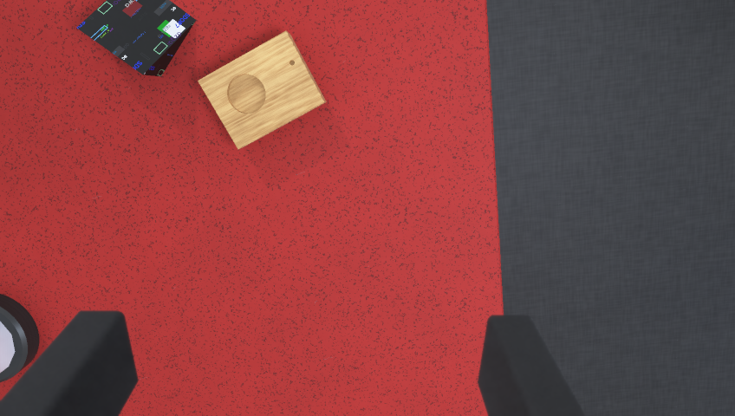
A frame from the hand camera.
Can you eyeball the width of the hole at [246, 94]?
0.03 m
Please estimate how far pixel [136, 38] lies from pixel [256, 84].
0.10 m
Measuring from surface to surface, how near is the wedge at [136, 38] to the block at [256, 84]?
0.03 m
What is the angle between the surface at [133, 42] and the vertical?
59 degrees
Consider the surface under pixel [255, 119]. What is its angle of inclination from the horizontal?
0 degrees
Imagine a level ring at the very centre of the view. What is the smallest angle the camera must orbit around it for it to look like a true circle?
13 degrees
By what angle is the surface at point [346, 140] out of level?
0 degrees
